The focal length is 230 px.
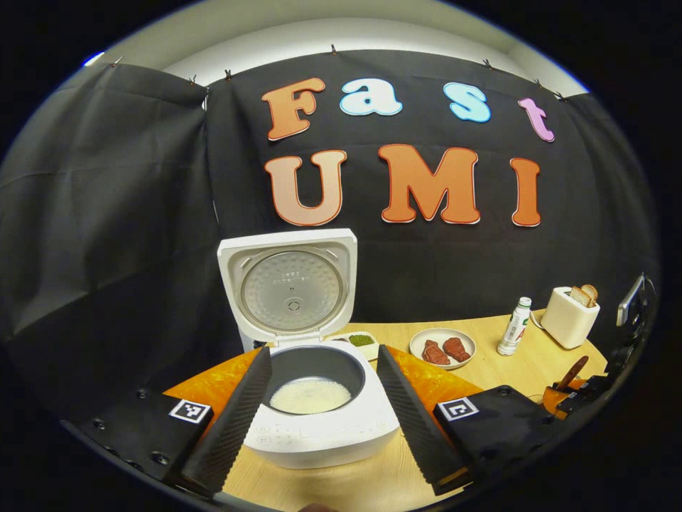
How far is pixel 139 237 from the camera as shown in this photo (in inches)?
21.00

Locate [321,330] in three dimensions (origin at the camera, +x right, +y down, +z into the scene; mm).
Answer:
(-40, 183, 468)

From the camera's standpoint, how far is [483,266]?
0.719 meters

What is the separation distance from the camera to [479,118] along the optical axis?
0.586 m

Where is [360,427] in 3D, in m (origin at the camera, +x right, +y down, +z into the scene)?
(0.033, 0.257, 0.219)

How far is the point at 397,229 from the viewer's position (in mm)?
798

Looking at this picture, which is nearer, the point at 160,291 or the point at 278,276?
the point at 278,276

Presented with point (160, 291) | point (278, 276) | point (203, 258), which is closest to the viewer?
point (278, 276)

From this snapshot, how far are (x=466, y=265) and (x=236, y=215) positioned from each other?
3.377ft

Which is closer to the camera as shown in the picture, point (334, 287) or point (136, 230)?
point (334, 287)

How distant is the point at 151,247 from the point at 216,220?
439 millimetres

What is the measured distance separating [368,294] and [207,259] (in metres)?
0.734

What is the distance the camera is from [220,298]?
3.222ft

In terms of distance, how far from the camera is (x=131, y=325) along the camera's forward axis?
0.462m

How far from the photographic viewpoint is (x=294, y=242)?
1.197 ft

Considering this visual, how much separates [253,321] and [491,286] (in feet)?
2.646

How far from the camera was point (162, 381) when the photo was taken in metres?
0.517

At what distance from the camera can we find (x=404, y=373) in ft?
0.347

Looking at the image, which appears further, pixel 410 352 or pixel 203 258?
pixel 203 258

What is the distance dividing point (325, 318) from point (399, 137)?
0.731 metres

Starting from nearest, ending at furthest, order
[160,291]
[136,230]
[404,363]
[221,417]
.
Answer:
[221,417]
[404,363]
[136,230]
[160,291]

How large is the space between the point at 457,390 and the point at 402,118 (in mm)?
909

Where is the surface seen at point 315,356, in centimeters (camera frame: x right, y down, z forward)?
(-5.2, 24.5, 44.2)
